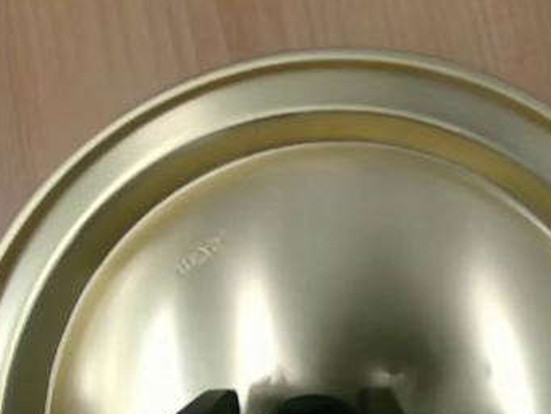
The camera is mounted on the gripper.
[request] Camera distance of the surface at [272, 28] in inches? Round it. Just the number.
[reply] 9
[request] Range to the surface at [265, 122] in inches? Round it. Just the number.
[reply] 6
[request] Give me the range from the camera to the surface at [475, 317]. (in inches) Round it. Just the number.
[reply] 5
